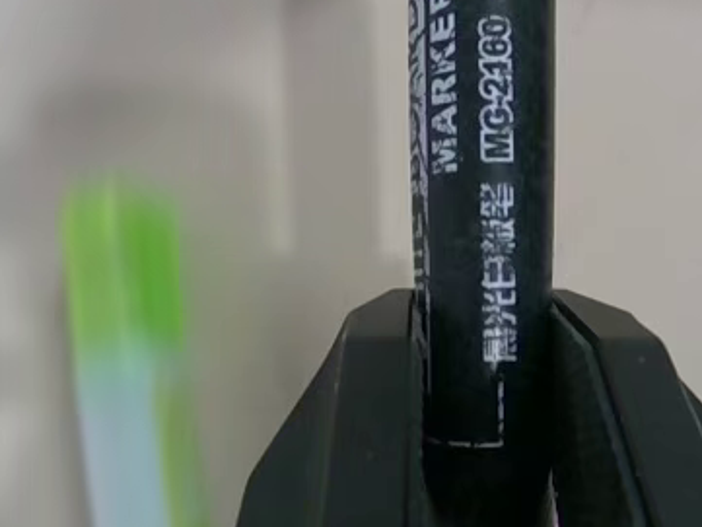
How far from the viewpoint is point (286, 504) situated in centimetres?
6.4

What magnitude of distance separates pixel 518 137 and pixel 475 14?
14 mm

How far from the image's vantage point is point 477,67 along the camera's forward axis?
0.275 feet

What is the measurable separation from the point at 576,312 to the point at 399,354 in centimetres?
2.4

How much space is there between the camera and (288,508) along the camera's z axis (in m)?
0.064

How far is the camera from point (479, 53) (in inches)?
3.29

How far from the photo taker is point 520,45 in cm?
8.4

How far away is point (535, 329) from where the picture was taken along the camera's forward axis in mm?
87

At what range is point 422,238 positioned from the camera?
91 mm

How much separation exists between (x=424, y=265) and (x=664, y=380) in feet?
0.100

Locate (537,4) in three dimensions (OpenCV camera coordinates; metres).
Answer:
(0.021, -0.029, 0.085)

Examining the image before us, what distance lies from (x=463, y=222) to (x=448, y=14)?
2.3 cm

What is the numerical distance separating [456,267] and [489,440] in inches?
0.79

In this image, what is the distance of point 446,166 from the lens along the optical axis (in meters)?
0.087

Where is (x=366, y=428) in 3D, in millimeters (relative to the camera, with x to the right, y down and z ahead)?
(1, 14, 67)

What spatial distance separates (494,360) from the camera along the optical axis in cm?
8.6

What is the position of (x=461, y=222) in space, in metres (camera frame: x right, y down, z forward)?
(0.013, -0.005, 0.086)

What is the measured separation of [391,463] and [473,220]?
1.27 inches
